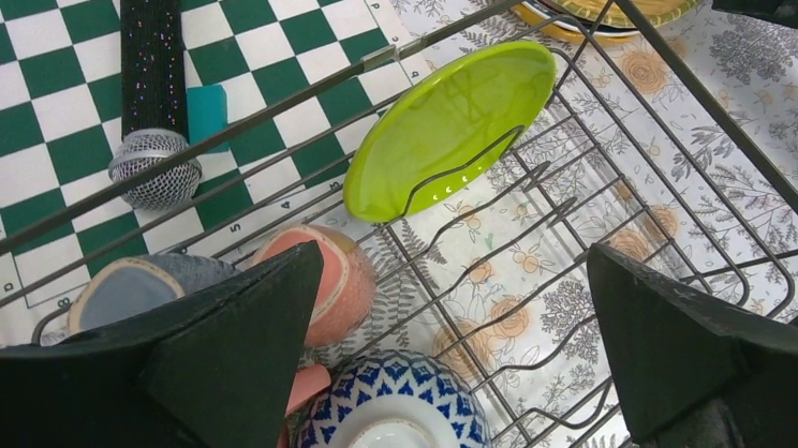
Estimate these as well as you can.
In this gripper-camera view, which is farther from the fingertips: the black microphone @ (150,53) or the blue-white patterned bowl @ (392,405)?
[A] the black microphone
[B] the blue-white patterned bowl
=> A
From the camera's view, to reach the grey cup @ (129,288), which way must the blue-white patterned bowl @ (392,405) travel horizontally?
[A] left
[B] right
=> A
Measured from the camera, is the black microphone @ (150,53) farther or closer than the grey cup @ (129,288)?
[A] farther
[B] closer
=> A
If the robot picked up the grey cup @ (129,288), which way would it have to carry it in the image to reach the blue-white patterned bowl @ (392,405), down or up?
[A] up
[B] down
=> B
